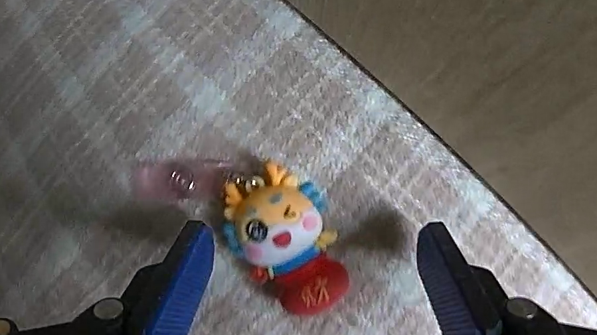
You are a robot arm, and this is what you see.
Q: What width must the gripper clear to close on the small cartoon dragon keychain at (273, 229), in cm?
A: 2.6 cm
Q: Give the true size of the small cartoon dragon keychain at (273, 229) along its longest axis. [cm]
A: 4.7 cm
